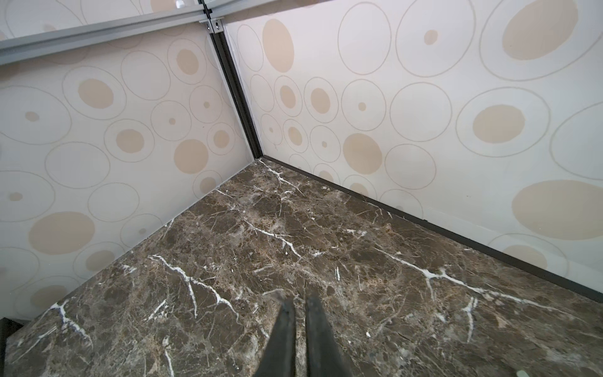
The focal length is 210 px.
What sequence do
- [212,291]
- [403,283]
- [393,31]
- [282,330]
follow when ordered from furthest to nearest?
[212,291], [403,283], [393,31], [282,330]

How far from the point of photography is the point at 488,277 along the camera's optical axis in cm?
35.8

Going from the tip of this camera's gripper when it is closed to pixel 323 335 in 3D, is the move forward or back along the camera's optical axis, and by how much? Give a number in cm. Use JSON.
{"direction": "back", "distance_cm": 2.5}

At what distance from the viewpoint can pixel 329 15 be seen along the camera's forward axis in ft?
1.28

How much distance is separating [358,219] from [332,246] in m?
0.09

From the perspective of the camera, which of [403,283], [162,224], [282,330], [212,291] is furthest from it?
[162,224]

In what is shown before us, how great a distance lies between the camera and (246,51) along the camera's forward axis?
0.59m

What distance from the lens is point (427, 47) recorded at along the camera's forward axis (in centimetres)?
32.2

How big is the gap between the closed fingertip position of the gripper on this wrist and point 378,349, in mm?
306

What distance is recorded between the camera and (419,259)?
0.40 meters

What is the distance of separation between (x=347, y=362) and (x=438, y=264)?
227 mm

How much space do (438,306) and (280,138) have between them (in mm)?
574

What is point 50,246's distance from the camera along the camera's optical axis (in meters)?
0.49

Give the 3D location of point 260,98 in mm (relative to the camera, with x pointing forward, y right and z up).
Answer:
(662, -128, 258)

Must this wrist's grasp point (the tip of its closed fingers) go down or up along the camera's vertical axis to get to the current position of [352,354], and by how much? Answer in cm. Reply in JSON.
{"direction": "down", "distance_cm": 18.5}

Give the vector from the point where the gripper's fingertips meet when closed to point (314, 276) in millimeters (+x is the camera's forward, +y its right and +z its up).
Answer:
(319, 27, -116)

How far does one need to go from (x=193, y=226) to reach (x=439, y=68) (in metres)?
0.63

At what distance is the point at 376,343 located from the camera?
1.048 feet

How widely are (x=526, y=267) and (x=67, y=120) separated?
0.94 m

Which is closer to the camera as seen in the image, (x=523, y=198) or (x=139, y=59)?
(x=523, y=198)

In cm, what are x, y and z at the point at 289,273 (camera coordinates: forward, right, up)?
(42.9, -2.5, -16.6)

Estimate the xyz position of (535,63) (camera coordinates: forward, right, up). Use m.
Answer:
(0.259, 0.288, 0.141)

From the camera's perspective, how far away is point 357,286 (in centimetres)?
38.6

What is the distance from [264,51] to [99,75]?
0.37m

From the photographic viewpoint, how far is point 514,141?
1.025 feet

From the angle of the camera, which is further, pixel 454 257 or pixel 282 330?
pixel 454 257
